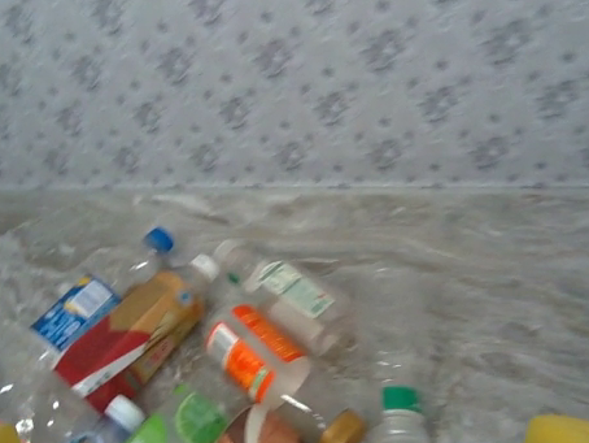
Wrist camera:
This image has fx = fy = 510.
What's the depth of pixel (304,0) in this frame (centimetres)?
50.8
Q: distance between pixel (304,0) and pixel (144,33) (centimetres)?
18.1
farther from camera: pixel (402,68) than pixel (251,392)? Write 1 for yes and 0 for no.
1
